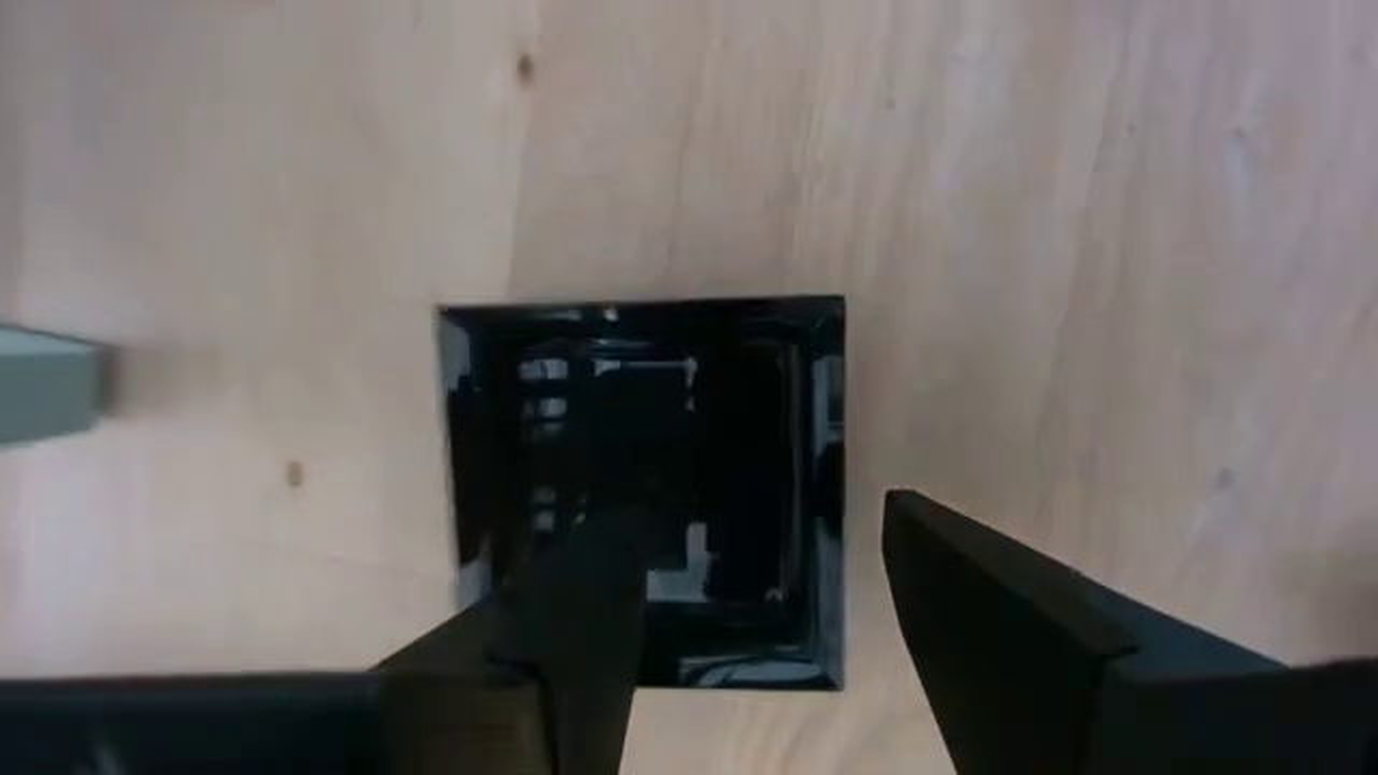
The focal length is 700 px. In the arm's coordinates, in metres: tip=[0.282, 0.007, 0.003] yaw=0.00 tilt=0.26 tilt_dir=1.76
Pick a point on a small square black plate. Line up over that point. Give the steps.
Small square black plate: pixel (642, 485)
Spot straight below the gripper: (758, 510)
Error right in the picture ≈ -0.019 m
Error up in the picture ≈ 0.004 m
Picture right, in the arm's axes = (cos(yaw), sin(yaw)) = (cos(0.00), sin(0.00)) = (1.000, 0.000)
Picture up, in the arm's axes = (-sin(yaw), cos(yaw)) = (0.000, 1.000)
Move = error right * picture right + error up * picture up = -0.019 * (1.000, 0.000) + 0.004 * (0.000, 1.000) = (-0.019, 0.004) m
New position = tip + move = (0.282, 0.007) + (-0.019, 0.004) = (0.263, 0.011) m
Length of the move = sqrt((-0.019)^2 + 0.004^2) = 0.019 m
Already lined up (within 0.02 m)? 0.019 < 0.02, so yes
